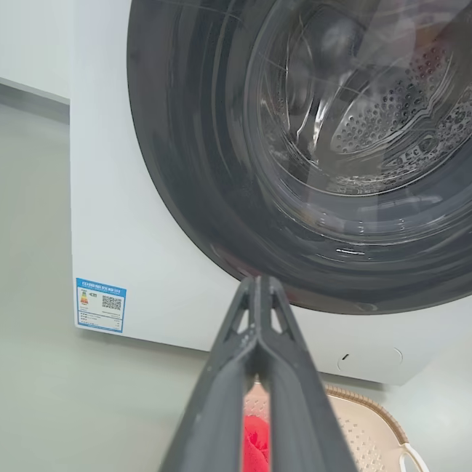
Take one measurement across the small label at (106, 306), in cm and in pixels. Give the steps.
Actual size ≈ 6.8 cm
Edges: (77, 302), (124, 309)
Size in the image = √((124 - 77)² + (309 - 302)²) = 48 px
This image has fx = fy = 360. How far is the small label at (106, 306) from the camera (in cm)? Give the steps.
Depth = focal length × actual size / size in the image = 360 × 6.8 / 48 = 51.0 cm
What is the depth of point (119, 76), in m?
0.305
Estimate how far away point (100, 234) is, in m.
0.422
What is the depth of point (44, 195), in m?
0.748
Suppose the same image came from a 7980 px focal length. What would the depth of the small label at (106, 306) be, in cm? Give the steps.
Depth = focal length × actual size / size in the image = 7980 × 6.8 / 48 = 1130.5 cm
